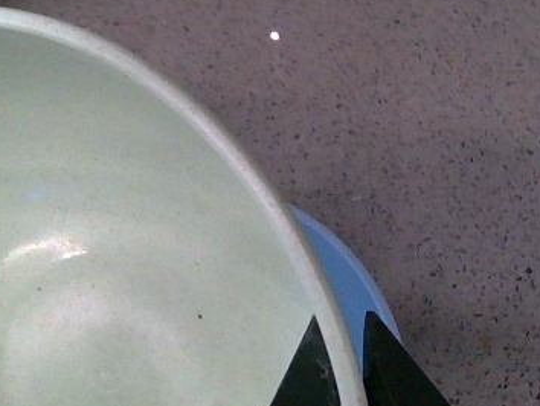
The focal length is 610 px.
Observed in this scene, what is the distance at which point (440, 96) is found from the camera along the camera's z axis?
272 millimetres

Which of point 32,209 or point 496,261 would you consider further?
point 496,261

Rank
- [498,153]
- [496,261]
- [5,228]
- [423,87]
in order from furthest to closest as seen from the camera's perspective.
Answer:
[423,87] → [498,153] → [496,261] → [5,228]

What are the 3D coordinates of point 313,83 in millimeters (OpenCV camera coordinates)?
(20, -56, 283)

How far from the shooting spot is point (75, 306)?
0.14m

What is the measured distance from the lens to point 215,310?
0.13 metres

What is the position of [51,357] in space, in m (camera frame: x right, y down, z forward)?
(-0.051, 0.036, 0.141)

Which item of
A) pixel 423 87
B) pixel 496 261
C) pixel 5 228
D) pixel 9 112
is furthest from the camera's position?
pixel 423 87

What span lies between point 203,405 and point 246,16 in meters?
0.23

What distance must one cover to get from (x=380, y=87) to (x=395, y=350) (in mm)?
208

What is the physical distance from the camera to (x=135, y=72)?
0.08 metres

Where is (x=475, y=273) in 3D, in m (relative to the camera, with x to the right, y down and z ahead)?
(0.078, 0.027, 0.231)

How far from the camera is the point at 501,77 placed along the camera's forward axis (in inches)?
10.80

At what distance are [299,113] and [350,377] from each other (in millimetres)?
207

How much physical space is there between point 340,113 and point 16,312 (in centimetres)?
17.2

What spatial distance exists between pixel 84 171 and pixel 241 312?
0.146ft

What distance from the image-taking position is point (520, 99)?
0.876 feet

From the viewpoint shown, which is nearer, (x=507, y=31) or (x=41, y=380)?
(x=41, y=380)

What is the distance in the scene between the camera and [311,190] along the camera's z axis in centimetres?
25.6

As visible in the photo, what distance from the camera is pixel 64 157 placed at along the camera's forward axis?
127 millimetres

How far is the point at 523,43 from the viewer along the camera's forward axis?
282 mm

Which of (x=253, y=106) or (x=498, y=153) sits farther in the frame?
(x=253, y=106)

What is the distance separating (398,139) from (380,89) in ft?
0.10
